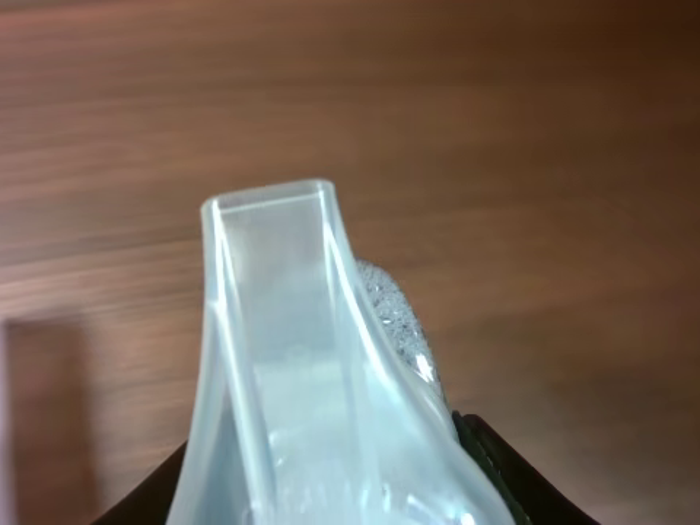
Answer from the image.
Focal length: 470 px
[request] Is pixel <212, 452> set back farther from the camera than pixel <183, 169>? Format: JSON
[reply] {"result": false}
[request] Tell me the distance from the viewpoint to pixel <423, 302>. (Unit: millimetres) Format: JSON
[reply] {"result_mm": 352}
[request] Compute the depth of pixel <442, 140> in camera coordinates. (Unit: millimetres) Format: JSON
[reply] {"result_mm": 396}
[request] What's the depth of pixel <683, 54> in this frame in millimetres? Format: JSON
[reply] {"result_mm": 443}
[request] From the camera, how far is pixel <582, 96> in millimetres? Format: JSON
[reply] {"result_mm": 419}
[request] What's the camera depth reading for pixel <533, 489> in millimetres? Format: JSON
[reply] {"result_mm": 63}
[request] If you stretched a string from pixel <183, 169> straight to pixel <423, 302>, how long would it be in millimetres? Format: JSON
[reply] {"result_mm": 213}
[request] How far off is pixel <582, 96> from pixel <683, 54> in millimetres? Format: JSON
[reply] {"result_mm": 122}
